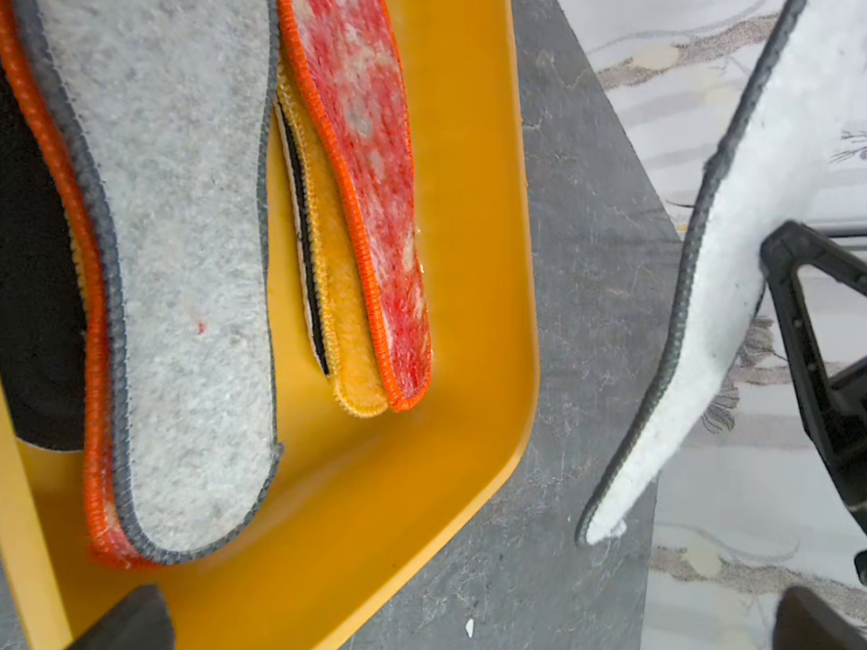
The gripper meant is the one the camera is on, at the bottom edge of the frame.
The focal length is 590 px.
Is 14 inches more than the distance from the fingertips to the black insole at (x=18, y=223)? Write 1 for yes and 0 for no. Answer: 1
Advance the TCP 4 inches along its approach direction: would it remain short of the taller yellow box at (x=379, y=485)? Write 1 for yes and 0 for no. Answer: 1
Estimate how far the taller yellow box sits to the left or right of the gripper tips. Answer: Lining my fingers up with the taller yellow box takes a sideways move of 1.9 inches to the left.
